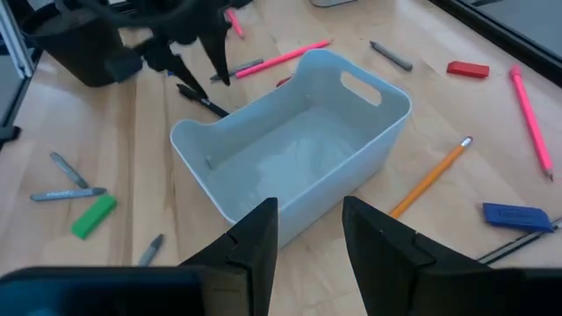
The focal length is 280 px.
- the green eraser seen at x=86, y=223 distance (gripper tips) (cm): 29
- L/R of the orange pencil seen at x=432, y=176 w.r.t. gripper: right
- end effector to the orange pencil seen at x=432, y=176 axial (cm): 17
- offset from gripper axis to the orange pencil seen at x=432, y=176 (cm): right 14, down 6
